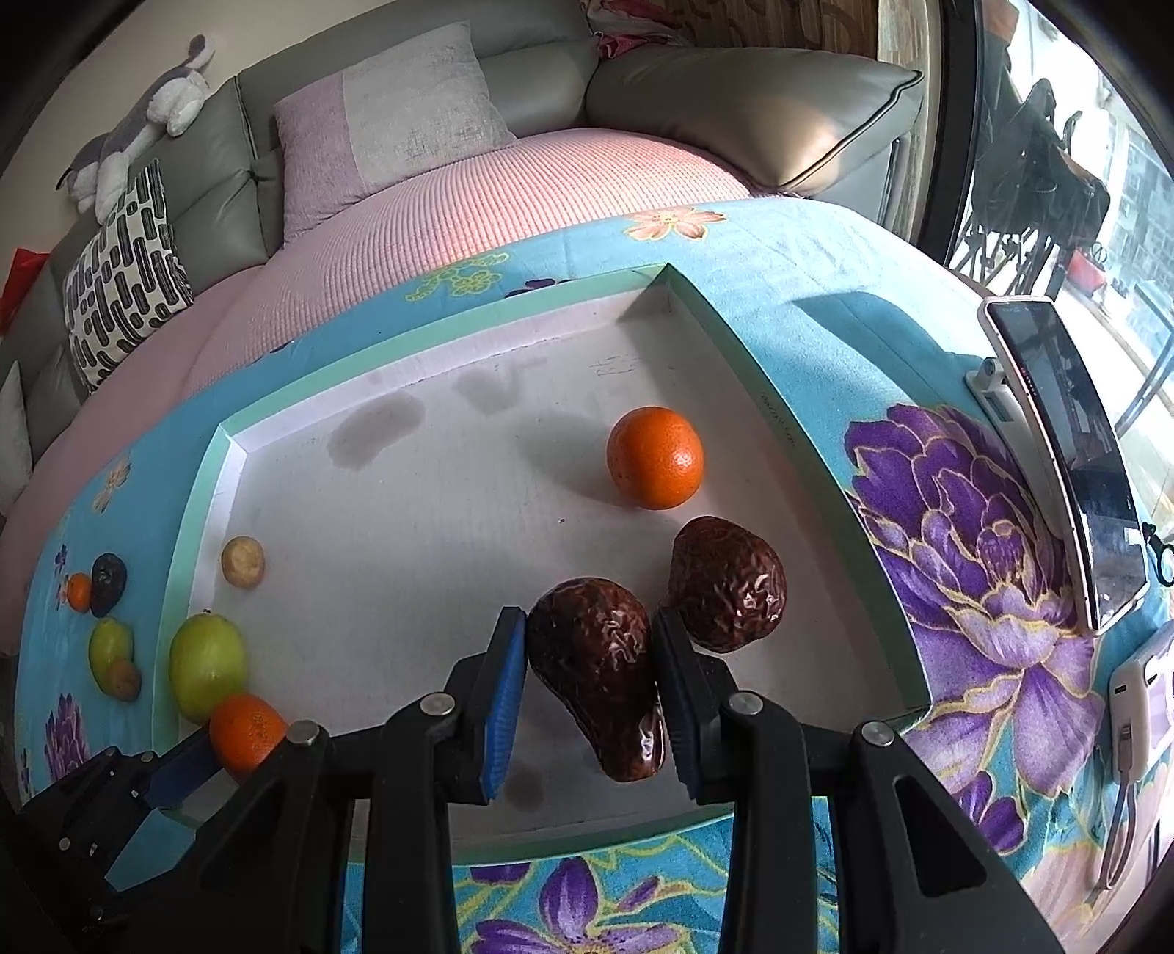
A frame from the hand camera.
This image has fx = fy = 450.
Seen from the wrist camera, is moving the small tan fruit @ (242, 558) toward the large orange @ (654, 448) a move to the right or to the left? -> right
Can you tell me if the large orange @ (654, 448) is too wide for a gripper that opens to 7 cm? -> no
